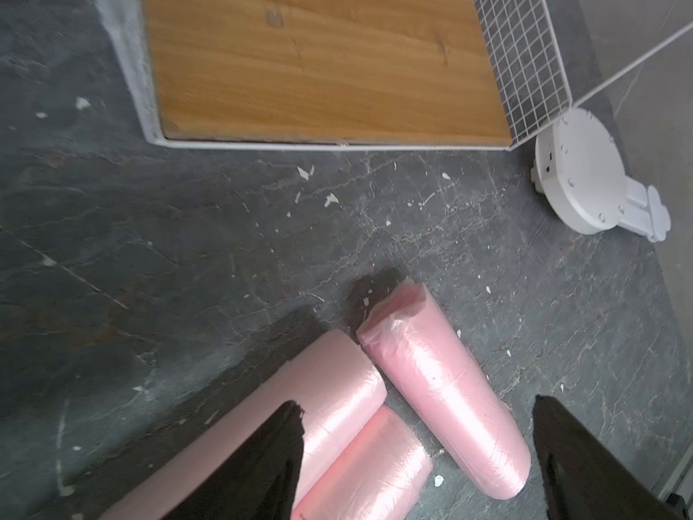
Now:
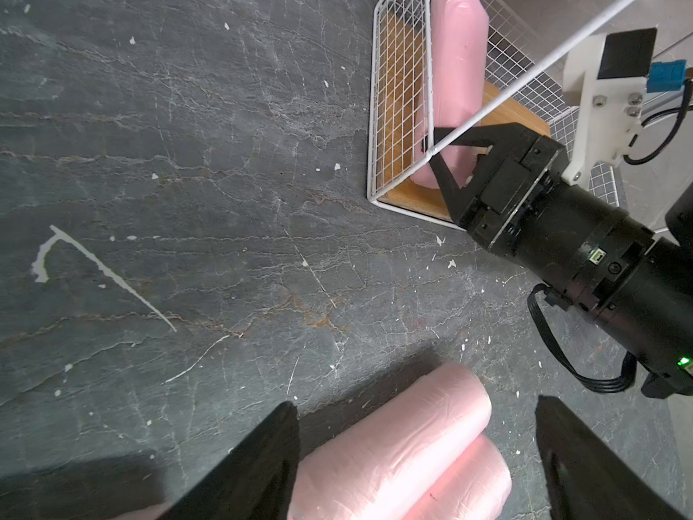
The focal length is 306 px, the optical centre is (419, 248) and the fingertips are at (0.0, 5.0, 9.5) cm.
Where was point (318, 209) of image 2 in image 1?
[57, 175]
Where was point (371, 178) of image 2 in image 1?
[147, 110]
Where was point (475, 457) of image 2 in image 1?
[370, 445]
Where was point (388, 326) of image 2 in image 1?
[232, 308]
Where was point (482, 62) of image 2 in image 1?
out of view
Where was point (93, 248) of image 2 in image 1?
out of view
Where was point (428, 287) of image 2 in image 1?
[295, 240]
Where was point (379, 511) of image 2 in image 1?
out of view
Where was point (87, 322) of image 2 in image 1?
out of view
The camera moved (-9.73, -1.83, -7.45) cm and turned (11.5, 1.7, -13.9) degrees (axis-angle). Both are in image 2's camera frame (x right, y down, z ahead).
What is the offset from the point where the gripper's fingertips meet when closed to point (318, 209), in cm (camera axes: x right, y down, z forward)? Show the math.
Same point in image 1: (57, 175)
Lens distortion: small
Corrected for the turn = (57, 175) rotated by (-11.5, -1.7, 13.9) degrees = (76, 153)
Shift in x = 76 − 318 = -242 px
Pixels from centre = 76 − 419 = -343 px
Depth = (focal length × move right − pixels from centre × move ahead) ÷ shift = (306 × (-9.73) − (-343) × (-7.45)) ÷ (-242) = (-2977.38 − 2555.35) ÷ (-242) = -5532.73 ÷ (-242) = 22.9 cm
Right of the camera ≈ -7.5 cm
Down from the camera ≈ -2.7 cm
Offset = (right, down, depth) − fingertips = (-7.5, -2.7, 22.9) − (0.0, 5.0, 9.5) = (-7.5, -7.7, 13.4) cm
Between the fingers? no
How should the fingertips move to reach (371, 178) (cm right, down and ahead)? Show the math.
Same point in image 1: (147, 110)
Lens distortion: small
Corrected for the turn = (147, 110) rotated by (-11.5, -1.7, 13.9) degrees = (187, 119)
Shift in x = 187 − 371 = -184 px
Pixels from centre = 187 − 419 = -232 px
Depth = (focal length × move right − pixels from centre × move ahead) ÷ shift = (306 × (-9.73) − (-232) × (-7.45)) ÷ (-184) = (-2977.38 − 1728.4) ÷ (-184) = -4705.78 ÷ (-184) = 25.6 cm
Right of the camera ≈ -4.0 cm
Down from the camera ≈ -5.5 cm
Offset = (right, down, depth) − fingertips = (-4.0, -5.5, 25.6) − (0.0, 5.0, 9.5) = (-4.0, -10.5, 16.1) cm
Between the fingers? no
